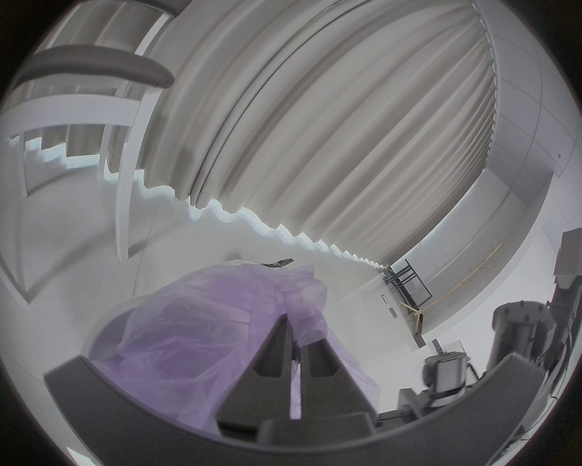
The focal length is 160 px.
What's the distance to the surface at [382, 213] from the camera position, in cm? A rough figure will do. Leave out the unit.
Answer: 108
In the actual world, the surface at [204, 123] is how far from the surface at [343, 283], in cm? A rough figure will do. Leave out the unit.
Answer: 116
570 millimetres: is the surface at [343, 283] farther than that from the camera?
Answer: Yes
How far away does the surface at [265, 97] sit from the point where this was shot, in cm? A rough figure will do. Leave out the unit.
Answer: 41
